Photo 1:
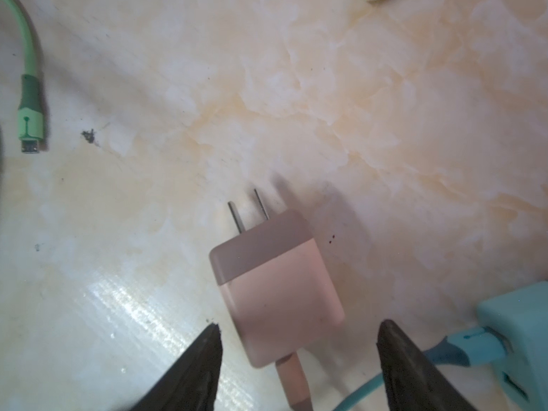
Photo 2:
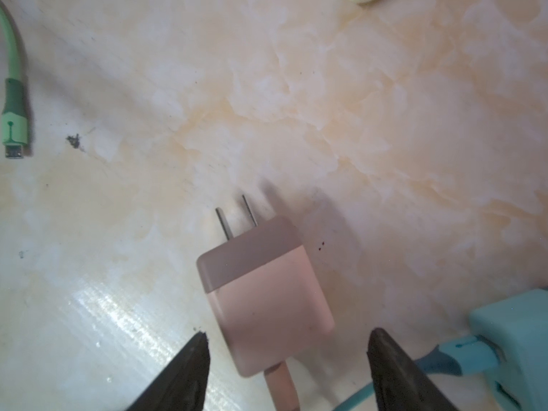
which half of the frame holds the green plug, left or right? Left.
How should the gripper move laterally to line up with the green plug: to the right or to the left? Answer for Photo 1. Left.
